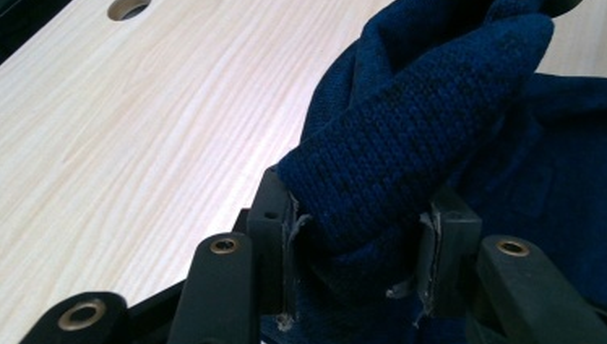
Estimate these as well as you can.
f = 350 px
Operator: Is the gap between the camera and the spot at [206, 278] smaller than 80 mm?
Robot: Yes.
Operator: Find the distance between the spot at [536, 318] and the camera.
Robot: Roughly 51 mm.
Operator: How far into the scene is the spot at [529, 286], counting from the camera?
Robot: Roughly 57 mm.
Operator: What depth does the camera see the spot at [447, 205] at?
Robot: Roughly 83 mm.
Operator: In terms of distance to the camera, which is greater: the spot at [127, 23] or the spot at [62, 276]?
Robot: The spot at [127, 23].
Operator: I'd like to know the distance between the spot at [206, 278] and the spot at [529, 286].
Robot: Roughly 55 mm.
